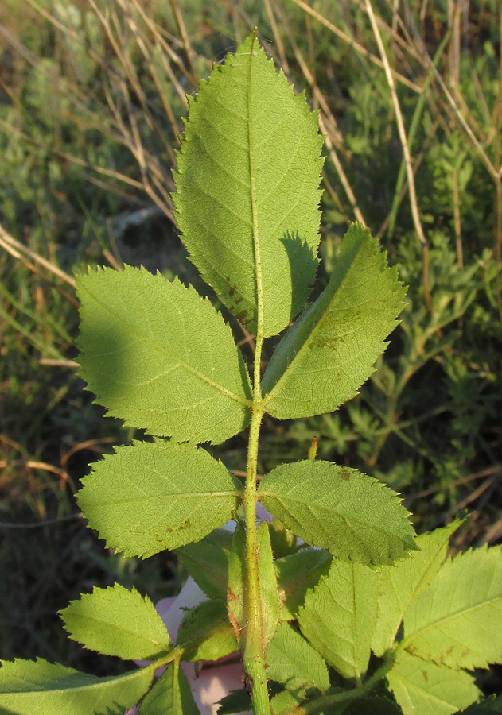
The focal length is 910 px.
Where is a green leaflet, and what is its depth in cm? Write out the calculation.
Position in the image: (251, 189)
Edges: (247, 39), (266, 334)
Size in pixels = √((266 − 247)² + (334 − 39)²) = 296 px
Real size ≈ 4.1 cm
Distance from the camera = focal length × real size / size in pixels = 910 × 4.1 / 296 = 12.6 cm
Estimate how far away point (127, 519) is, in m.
0.126
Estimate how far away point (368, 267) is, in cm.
11.9
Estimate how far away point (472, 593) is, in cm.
14.5
